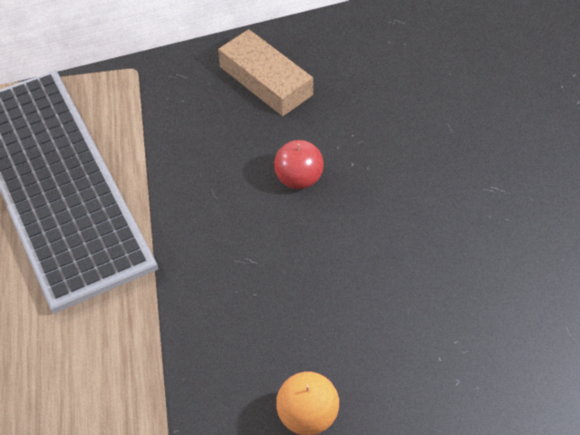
I want to know how far the box at x=265, y=72 is from the keyboard at x=64, y=197. Give it in mm. Leave out the unit. Answer: 310
Distance of the point at x=30, y=144 relative to the point at x=207, y=281 (mm)? Leave out the unit. Answer: 306
Quick one: depth of the point at x=104, y=434 (mm)? Leave out the unit. Answer: 1004
How far does the camera sit from the box at x=265, y=72 (mm)? Leave out the unit. Answer: 1264
The keyboard at x=64, y=197 — depth (mm)? Leave out the unit. Answer: 1171
